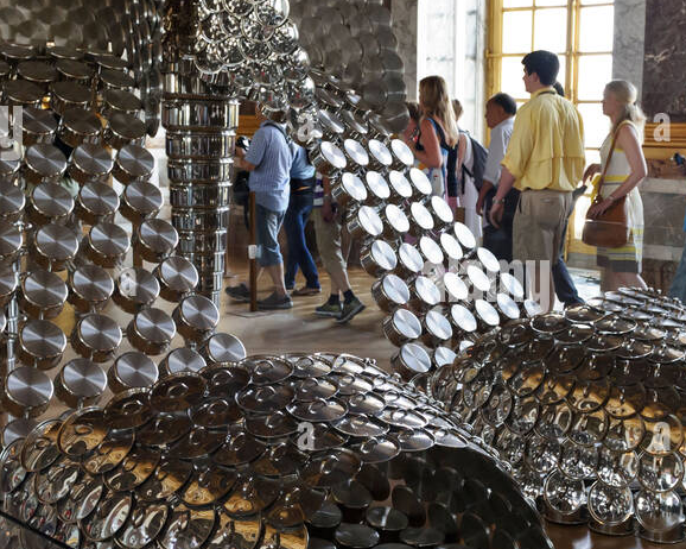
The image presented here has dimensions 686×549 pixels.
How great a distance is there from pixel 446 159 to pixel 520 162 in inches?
61.1

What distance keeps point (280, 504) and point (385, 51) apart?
7.04 feet

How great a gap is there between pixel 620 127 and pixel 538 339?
2313 mm

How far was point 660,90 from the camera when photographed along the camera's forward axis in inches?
324

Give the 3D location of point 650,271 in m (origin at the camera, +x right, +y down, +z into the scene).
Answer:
(1.50, -0.02, 5.43)

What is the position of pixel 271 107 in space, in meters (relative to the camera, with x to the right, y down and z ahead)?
(-0.23, -0.54, 3.81)

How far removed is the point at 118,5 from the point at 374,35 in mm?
1082

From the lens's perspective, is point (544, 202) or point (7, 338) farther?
point (544, 202)

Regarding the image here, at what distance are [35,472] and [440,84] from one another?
488 cm

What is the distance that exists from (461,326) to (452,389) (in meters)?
0.41

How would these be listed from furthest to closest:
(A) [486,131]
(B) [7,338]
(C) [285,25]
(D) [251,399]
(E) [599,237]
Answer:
1. (A) [486,131]
2. (E) [599,237]
3. (C) [285,25]
4. (B) [7,338]
5. (D) [251,399]

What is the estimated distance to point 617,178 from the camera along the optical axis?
214 inches

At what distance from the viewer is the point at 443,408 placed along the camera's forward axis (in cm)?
270

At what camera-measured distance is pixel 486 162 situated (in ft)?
25.1

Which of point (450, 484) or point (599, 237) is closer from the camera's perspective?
point (450, 484)

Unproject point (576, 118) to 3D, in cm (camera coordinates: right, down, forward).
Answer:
(121, -81, 588)

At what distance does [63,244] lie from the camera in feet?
10.3

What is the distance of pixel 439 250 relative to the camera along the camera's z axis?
3.95 meters

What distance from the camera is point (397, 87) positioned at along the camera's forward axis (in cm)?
406

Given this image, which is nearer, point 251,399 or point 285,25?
point 251,399

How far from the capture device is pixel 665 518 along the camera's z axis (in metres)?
3.27

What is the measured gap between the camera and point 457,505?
2849 millimetres

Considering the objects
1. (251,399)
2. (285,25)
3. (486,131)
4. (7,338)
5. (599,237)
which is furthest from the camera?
(486,131)
